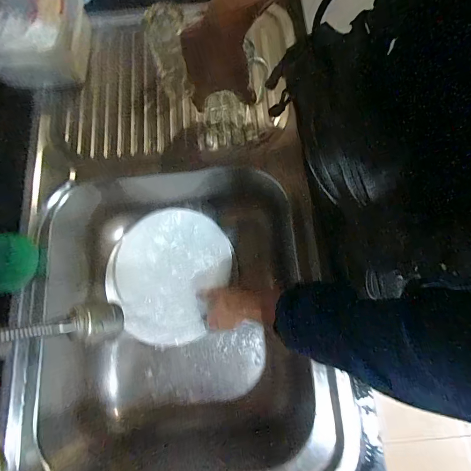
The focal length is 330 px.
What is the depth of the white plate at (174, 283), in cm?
66.6
